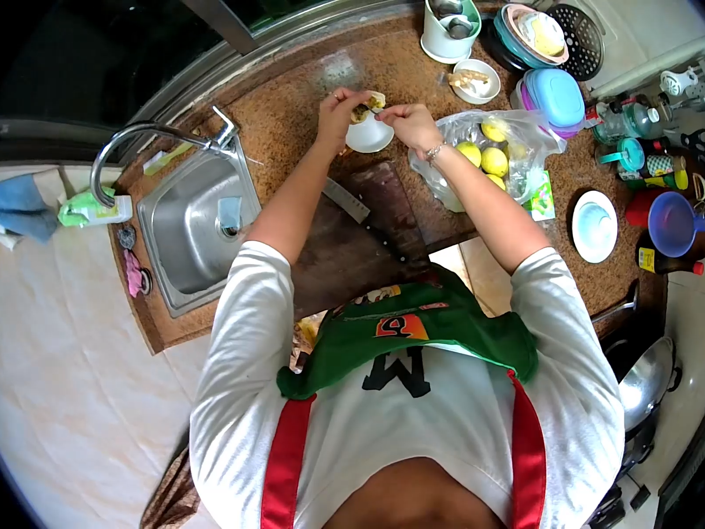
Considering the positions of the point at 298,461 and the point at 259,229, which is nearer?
the point at 298,461

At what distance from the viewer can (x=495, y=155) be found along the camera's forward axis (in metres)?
0.453

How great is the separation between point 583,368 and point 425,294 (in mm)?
253

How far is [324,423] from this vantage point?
17.2 centimetres

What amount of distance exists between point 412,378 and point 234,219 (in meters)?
0.769

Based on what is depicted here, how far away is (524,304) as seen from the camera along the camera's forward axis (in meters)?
0.271

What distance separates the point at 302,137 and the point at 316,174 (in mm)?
234

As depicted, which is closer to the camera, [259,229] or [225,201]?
[259,229]

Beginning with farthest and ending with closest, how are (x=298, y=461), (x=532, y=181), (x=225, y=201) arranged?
(x=225, y=201), (x=532, y=181), (x=298, y=461)

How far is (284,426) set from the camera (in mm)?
170

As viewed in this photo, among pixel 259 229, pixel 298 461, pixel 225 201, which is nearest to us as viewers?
pixel 298 461

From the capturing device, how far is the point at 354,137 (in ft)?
1.657

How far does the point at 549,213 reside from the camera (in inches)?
18.06

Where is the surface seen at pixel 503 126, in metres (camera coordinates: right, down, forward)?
(0.287, -0.271, 0.415)

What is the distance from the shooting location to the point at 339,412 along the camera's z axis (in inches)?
7.21

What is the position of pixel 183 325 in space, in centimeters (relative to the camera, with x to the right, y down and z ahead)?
(-51.8, 18.0, 69.1)

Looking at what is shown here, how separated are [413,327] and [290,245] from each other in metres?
0.191

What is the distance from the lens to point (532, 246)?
11.32 inches

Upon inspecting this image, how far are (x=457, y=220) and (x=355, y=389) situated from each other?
447 mm

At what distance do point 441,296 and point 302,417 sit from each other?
0.268 meters

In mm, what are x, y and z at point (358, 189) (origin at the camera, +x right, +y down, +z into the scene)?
(10, -148, 522)

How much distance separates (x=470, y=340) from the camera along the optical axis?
23.4 cm

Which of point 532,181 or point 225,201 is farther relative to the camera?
point 225,201
